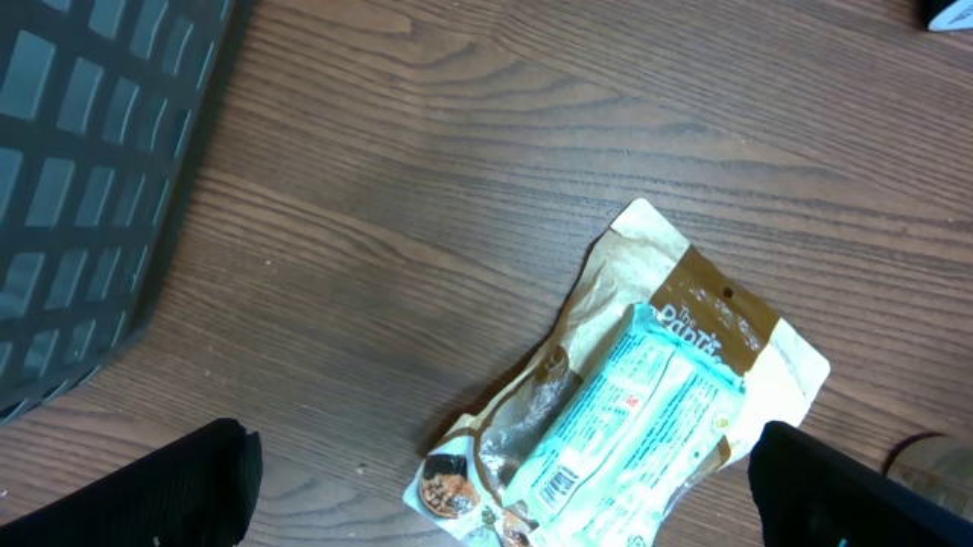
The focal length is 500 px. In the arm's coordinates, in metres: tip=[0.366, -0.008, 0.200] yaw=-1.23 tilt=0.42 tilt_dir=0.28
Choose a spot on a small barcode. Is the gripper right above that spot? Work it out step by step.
Small barcode: at (558, 486)
Where the gripper would land: (476, 317)
Gap right in the picture ≈ 0.043 m
Gap up in the picture ≈ -0.081 m
Picture right, in the arm's axes = (cos(yaw), sin(yaw)) = (cos(-1.23), sin(-1.23)) = (0.334, -0.942)
Picture up, in the arm's axes = (-sin(yaw), cos(yaw)) = (0.942, 0.334)
Move = gap right × picture right + gap up × picture up = 0.043 × (0.334, -0.942) + (-0.081) × (0.942, 0.334) = (-0.062, -0.068) m
New position = tip + move = (0.366, -0.008) + (-0.062, -0.068) = (0.304, -0.076) m
Length of the move = √((-0.062)² + (-0.068)²) = 0.092 m
Lined up (within 0.02 m)? 0.092 ≥ 0.02, so no
